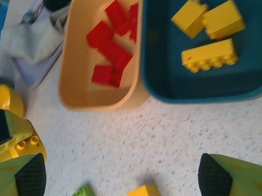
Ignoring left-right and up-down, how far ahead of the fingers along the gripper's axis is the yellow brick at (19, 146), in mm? 139 millimetres
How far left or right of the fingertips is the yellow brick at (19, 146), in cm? 11.2 centimetres to the left
